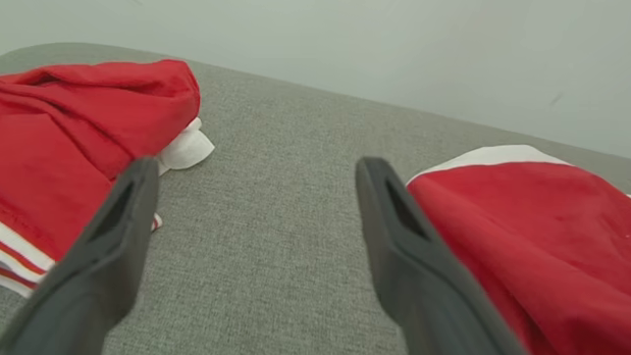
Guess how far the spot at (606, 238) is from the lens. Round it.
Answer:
It's 27 centimetres away.
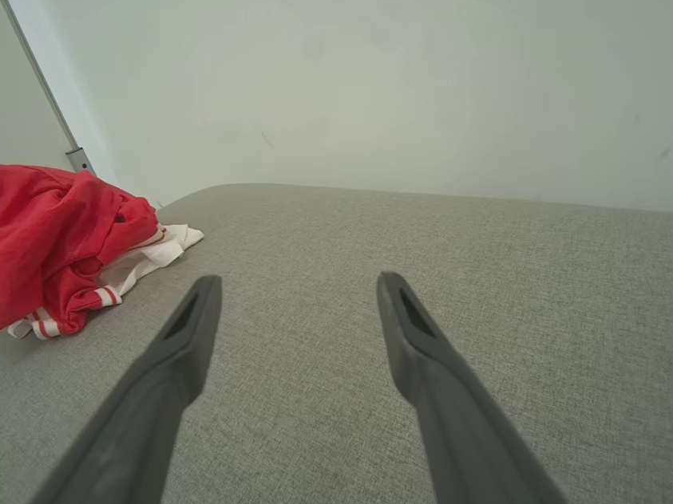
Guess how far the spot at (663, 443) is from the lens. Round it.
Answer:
It's 16 centimetres away.
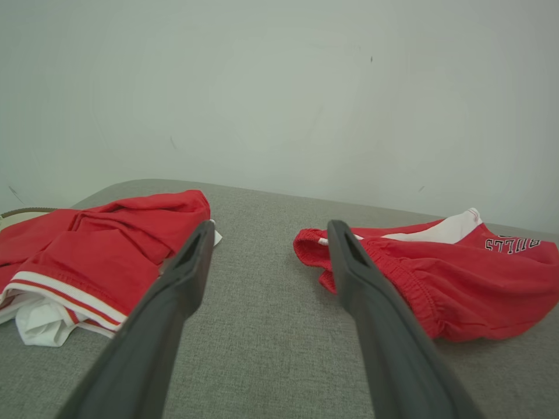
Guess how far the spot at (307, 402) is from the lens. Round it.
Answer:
It's 19 centimetres away.
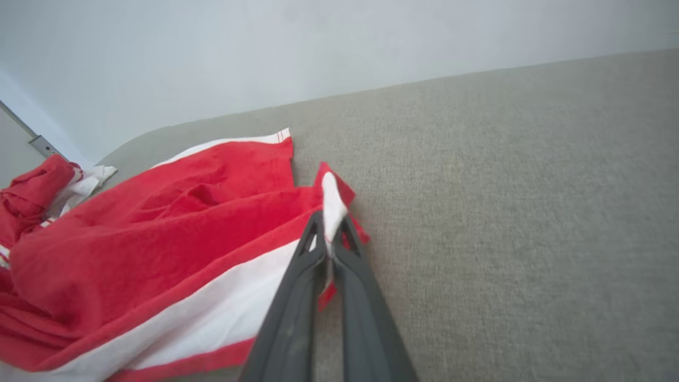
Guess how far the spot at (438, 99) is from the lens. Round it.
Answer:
It's 28 centimetres away.
